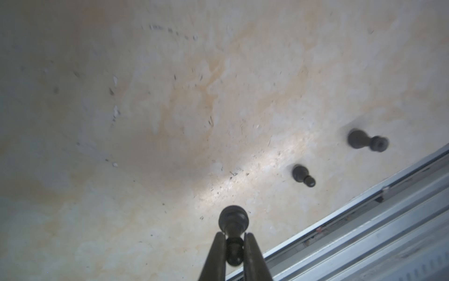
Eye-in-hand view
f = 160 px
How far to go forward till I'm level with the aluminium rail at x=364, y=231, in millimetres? I'd say 57 mm.
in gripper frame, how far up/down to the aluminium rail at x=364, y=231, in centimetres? It's 7.3 cm down in the gripper's frame.
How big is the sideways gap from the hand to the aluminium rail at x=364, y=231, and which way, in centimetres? Roughly 15.6 cm to the right.
